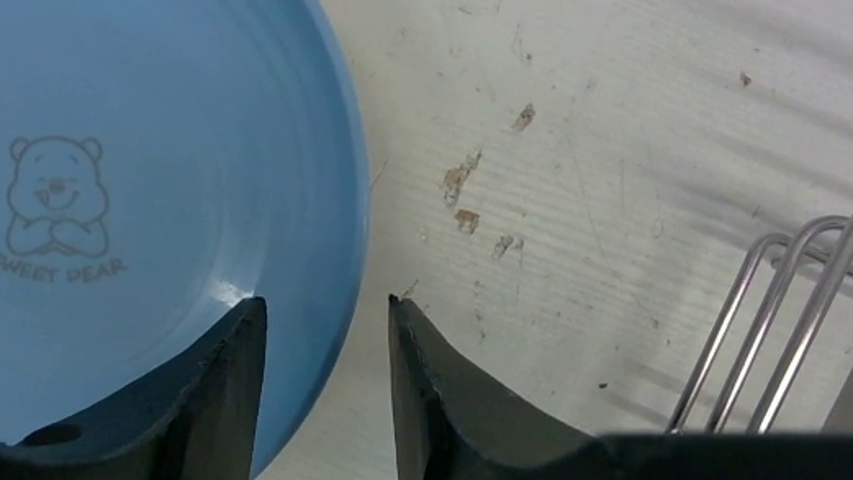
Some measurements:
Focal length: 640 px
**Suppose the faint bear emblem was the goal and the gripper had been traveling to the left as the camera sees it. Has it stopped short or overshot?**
stopped short

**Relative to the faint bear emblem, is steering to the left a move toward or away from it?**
toward

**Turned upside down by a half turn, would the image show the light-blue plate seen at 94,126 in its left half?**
no

